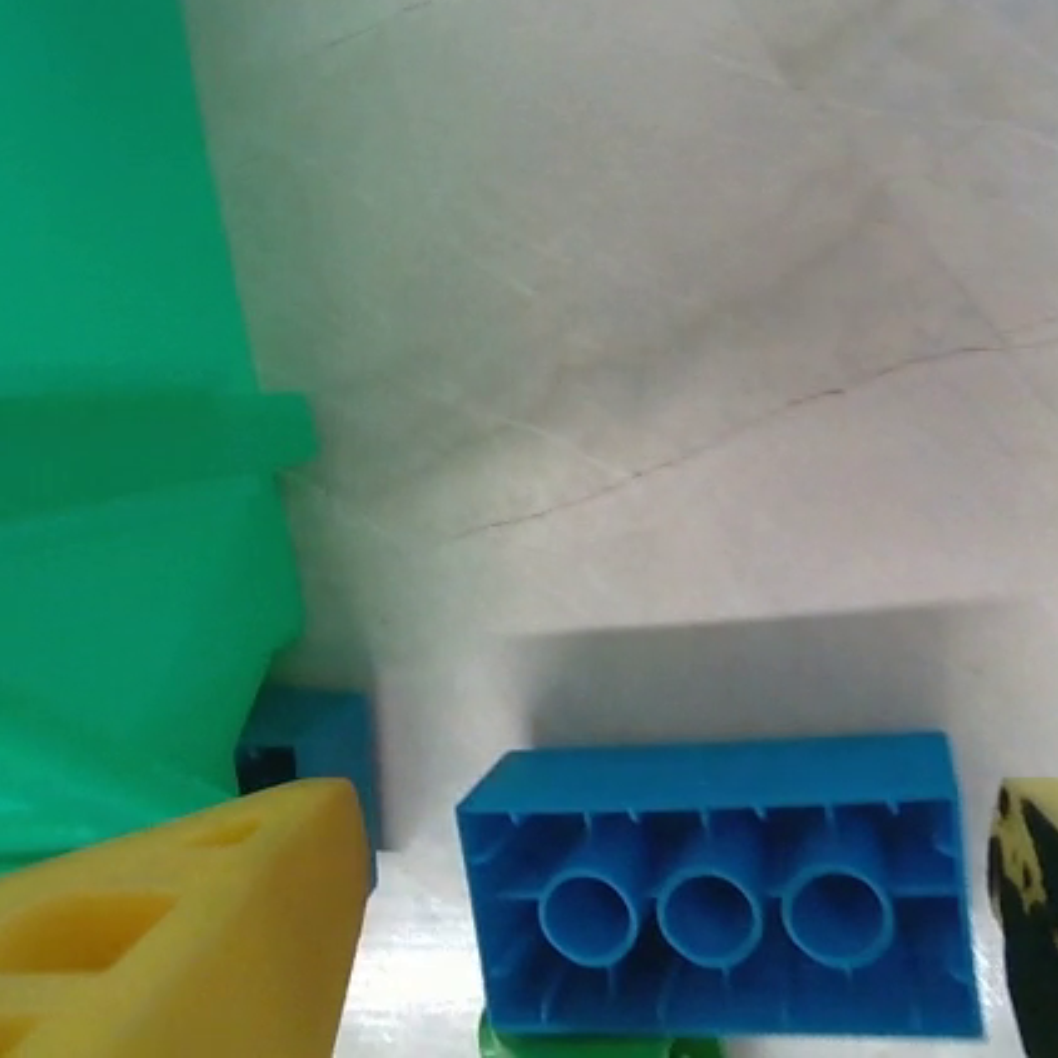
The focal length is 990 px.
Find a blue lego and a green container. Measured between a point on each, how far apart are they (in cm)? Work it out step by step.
Blue lego: pixel (758, 883), depth ≈ 12.3 cm
Green container: pixel (83, 582), depth ≈ 10.4 cm
Difference in the image plane ≈ 8.4 cm
Depth difference = 12.3 - 10.4 = 1.9 cm
Distance = √(difference in the image plane² + depth difference²) = √(8.4² + 1.9²) = 8.6 cm
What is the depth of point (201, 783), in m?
0.115
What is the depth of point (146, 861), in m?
0.074
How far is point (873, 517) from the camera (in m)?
0.137
